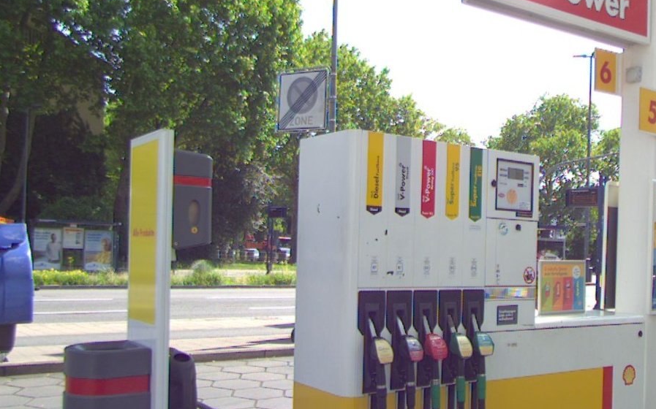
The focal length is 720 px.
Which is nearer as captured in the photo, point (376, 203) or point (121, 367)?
point (376, 203)

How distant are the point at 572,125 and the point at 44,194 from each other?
165 ft

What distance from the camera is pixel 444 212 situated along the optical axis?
359 centimetres

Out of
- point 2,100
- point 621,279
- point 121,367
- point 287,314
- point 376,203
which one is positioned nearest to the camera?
point 376,203

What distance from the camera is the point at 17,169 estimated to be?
40.7 meters

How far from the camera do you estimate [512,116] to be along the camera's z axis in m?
78.8

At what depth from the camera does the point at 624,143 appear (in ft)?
15.9

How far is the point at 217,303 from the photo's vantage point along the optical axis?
19.4 meters

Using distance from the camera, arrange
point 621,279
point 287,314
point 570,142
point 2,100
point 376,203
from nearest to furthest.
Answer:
point 376,203, point 287,314, point 621,279, point 2,100, point 570,142

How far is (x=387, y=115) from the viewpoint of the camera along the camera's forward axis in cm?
6357

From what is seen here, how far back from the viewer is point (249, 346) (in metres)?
9.19

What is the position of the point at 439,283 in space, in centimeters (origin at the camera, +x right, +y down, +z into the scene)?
(55, 38, 348)

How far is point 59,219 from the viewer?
127 ft

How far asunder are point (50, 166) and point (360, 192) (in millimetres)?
45562

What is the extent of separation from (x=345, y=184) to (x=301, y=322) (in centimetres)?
70

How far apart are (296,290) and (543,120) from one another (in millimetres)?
78661

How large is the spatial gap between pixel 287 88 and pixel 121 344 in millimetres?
5166

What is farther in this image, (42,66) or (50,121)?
(50,121)

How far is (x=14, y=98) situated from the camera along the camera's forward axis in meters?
36.5

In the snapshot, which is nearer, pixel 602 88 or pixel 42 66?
pixel 602 88

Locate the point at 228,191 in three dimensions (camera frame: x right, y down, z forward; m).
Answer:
(-6.11, -0.72, 45.82)

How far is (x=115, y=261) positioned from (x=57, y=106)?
153 feet

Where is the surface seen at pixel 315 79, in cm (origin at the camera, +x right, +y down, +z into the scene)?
(-18, -203, 1250)
